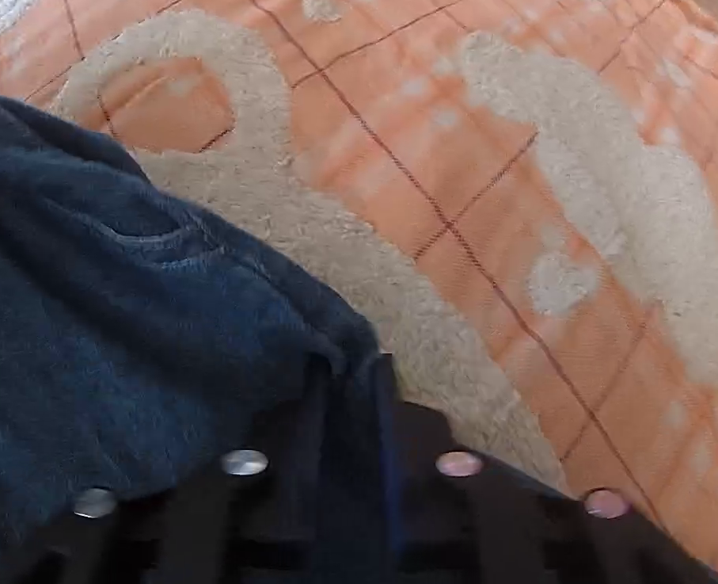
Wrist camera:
Which is more close to camera, point (188, 247) or point (344, 65)? Reply in plain English.
Looks like point (188, 247).
Distance from point (344, 65) to point (371, 28) in centimetres? Reply in plain English.
2.9 cm or so.
If you measured from the camera, would point (559, 375) or point (371, 28) be closer? Reply in plain English.
Point (559, 375) is nearer the lens.
Tell me if point (364, 425) is nearer to the camera than 28 cm. Yes or no?
Yes.
